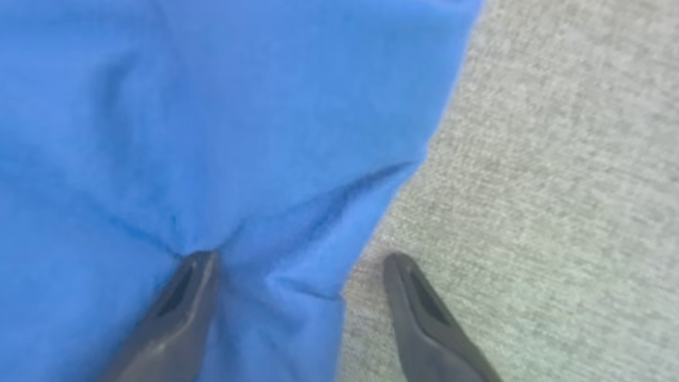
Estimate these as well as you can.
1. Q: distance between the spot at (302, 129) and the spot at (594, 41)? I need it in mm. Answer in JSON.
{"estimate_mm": 66}
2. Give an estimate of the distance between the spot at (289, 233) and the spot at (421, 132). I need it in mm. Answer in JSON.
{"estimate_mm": 39}
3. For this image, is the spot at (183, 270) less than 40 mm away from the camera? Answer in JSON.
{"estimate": false}
